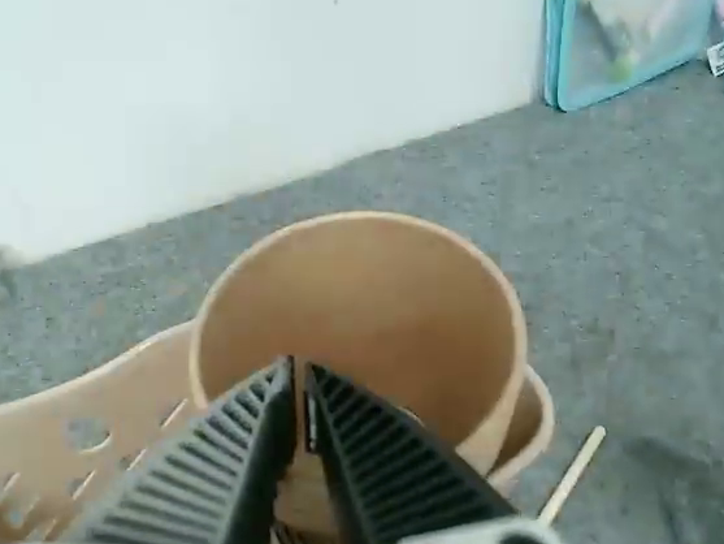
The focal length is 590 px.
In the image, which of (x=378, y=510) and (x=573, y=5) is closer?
(x=378, y=510)

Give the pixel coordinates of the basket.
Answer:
(53, 440)

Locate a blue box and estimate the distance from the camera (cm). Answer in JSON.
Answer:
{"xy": [628, 21], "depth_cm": 55.2}

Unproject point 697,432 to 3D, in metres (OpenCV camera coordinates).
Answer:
(0.169, 0.081, 0.300)

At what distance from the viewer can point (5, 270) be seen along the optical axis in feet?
1.256

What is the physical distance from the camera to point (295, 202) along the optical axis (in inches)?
16.94

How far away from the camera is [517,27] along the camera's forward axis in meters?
0.517

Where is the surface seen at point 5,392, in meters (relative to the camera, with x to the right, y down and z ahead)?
(-0.193, 0.065, 0.317)

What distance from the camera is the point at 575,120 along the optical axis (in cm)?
50.3

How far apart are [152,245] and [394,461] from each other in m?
0.343

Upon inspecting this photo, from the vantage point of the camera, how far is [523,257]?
0.391 m

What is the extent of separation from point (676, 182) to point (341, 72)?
26.6 cm

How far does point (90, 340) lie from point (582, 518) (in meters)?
0.279

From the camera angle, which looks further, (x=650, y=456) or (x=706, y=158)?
(x=706, y=158)

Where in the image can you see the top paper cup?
(367, 302)

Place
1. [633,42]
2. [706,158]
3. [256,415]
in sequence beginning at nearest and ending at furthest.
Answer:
1. [256,415]
2. [706,158]
3. [633,42]

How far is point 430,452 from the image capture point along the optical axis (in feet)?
0.306

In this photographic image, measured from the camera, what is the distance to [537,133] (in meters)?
0.491

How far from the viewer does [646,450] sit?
293mm

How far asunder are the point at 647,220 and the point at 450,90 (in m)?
0.204
